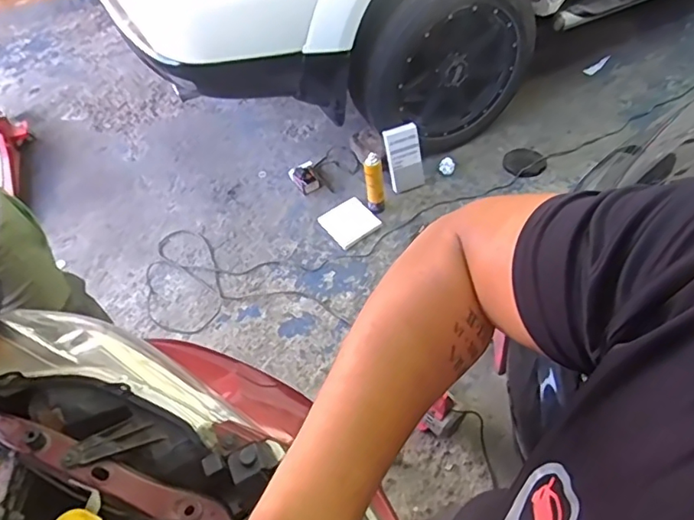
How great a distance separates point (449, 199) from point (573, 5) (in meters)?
0.945

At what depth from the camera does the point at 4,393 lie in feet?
2.639

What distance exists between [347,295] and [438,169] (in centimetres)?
69.6

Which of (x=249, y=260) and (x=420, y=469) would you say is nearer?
(x=420, y=469)

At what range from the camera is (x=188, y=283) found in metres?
2.115

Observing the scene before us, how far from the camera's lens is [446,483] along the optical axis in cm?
153.7

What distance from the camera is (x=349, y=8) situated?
171.0 cm

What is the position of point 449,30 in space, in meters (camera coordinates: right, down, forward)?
(0.369, -0.825, 1.911)

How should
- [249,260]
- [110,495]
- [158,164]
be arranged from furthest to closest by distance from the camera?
[158,164] → [249,260] → [110,495]

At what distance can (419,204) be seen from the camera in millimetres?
2151

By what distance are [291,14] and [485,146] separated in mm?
1028

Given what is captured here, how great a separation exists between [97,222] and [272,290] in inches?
34.33

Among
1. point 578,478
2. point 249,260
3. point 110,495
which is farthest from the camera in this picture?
point 249,260

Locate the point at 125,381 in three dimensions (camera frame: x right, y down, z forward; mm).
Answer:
(-314, 173, 803)

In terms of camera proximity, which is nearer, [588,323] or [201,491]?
[588,323]

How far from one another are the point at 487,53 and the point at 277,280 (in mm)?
1187

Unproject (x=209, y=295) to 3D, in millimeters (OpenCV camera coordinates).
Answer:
(-507, 132, 2062)

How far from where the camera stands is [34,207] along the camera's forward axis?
2565 millimetres

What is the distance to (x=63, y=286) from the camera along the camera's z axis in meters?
1.449

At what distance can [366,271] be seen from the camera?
6.627 ft

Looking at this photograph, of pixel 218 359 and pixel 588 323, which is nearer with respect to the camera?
pixel 588 323

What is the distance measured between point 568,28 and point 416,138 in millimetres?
849

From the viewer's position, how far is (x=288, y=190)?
2279mm
